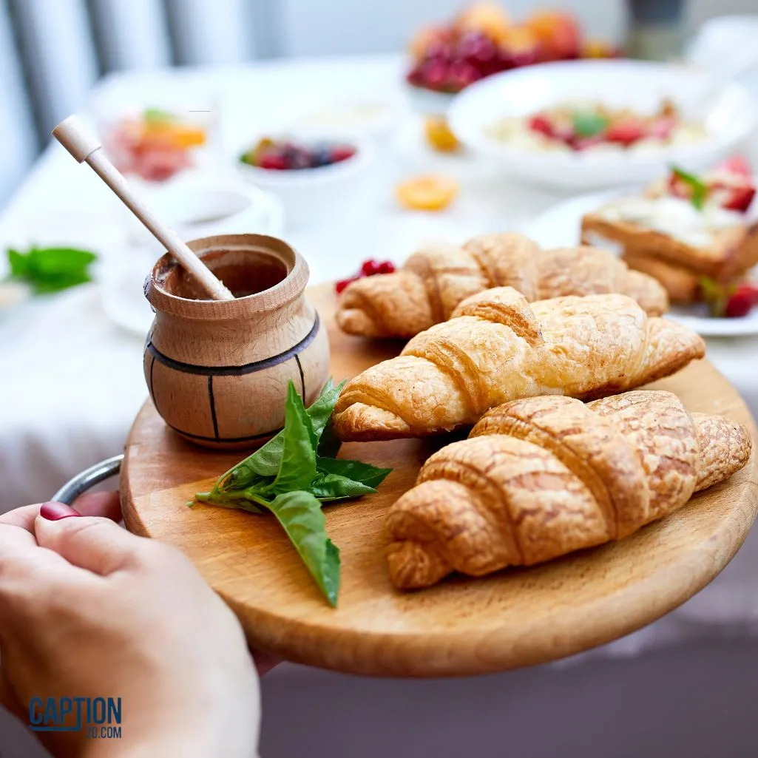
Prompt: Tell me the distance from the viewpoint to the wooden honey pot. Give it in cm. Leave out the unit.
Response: 46.4

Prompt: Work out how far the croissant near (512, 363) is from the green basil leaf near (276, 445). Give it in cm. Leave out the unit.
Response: 9.6

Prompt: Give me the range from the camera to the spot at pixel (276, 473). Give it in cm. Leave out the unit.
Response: 45.3

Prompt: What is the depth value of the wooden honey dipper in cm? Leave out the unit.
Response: 46.7

